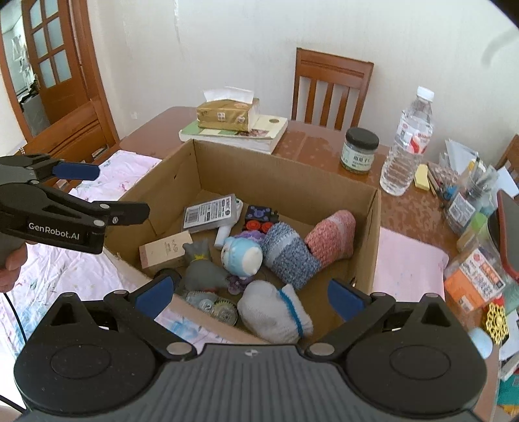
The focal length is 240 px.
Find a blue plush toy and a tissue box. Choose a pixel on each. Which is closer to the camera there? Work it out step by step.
Blue plush toy: at (242, 255), depth ≈ 26.3 cm
Tissue box: at (227, 115), depth ≈ 50.8 cm
Comparison: 26.3 < 50.8
Closer: blue plush toy
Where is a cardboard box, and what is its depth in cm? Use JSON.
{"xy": [164, 252], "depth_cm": 31.1}
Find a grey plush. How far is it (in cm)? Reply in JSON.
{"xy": [204, 274], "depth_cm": 27.1}
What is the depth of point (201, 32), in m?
1.056
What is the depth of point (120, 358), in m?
0.047
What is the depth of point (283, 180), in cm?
33.2
